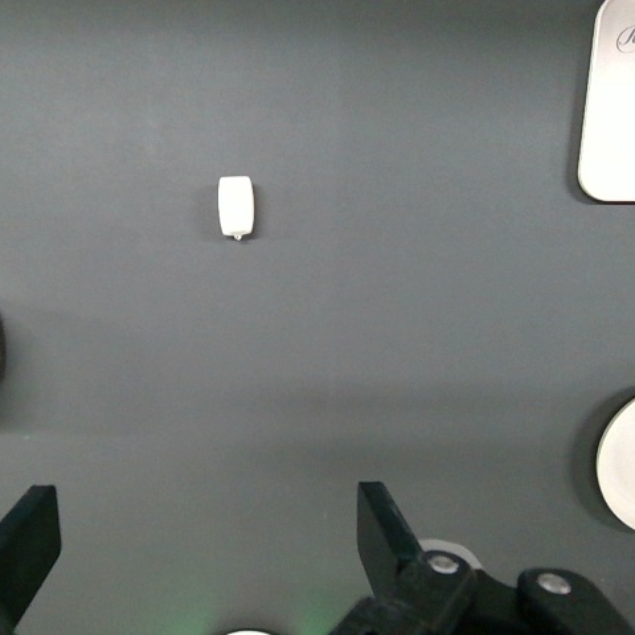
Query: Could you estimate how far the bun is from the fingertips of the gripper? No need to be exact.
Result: Around 0.43 m
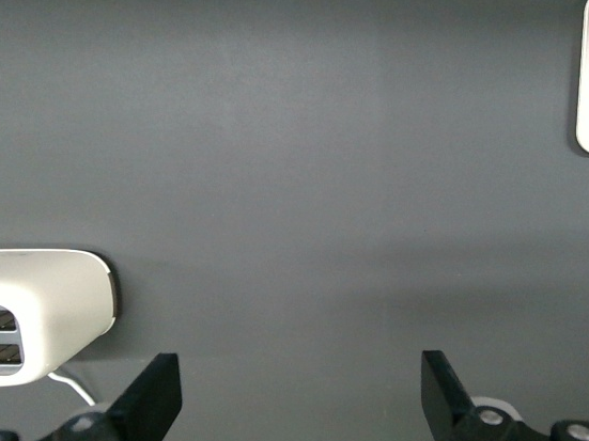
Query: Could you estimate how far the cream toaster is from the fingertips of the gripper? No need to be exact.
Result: Around 0.45 m
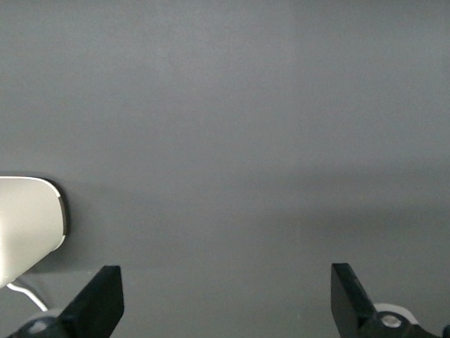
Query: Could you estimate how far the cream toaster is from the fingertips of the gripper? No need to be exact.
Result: Around 0.45 m
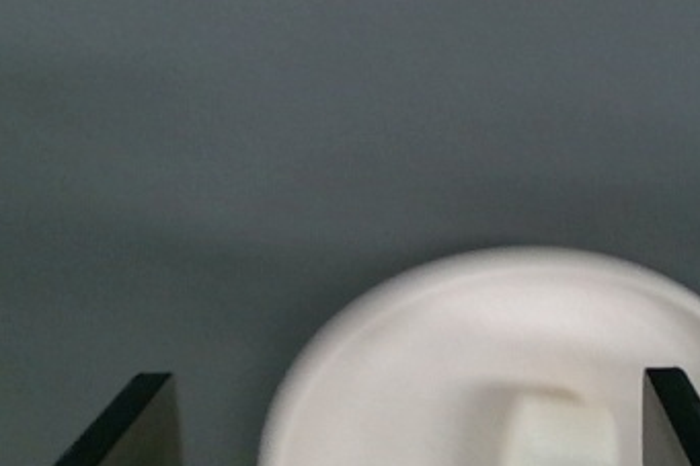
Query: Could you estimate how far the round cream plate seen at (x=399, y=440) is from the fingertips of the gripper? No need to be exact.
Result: Around 0.15 m
